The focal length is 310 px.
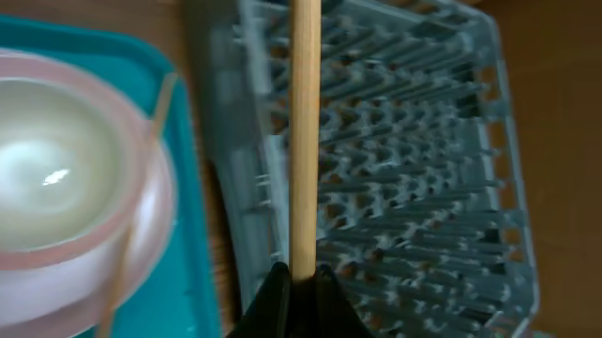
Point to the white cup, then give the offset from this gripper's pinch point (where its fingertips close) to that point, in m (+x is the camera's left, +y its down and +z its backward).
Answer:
(56,176), offset (0.167, -0.029, -0.112)

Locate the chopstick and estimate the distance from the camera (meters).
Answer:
[303, 141], 0.074 meters

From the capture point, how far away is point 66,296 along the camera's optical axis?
20.4cm

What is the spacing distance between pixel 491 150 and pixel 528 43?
27.3 centimetres

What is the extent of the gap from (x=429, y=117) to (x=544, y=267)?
18.11 inches

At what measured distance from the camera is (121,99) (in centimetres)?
22.2

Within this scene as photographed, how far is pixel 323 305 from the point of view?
66 mm

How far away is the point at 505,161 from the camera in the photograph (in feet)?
1.734

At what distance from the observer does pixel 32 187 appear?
0.657 feet

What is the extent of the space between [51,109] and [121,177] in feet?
0.202

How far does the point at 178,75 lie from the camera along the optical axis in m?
0.275

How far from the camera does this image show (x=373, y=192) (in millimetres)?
395

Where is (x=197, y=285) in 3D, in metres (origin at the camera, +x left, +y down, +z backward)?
(0.088, 0.098, -0.257)

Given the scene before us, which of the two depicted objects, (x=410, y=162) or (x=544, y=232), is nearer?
(x=410, y=162)

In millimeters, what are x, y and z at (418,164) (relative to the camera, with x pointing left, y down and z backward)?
(-177, -8, -464)

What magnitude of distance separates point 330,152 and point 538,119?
513 mm

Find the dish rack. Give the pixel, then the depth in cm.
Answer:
[404, 169], 44.5 cm

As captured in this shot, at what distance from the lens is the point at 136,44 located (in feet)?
0.786

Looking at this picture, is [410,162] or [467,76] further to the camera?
[467,76]

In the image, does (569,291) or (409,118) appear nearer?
(409,118)
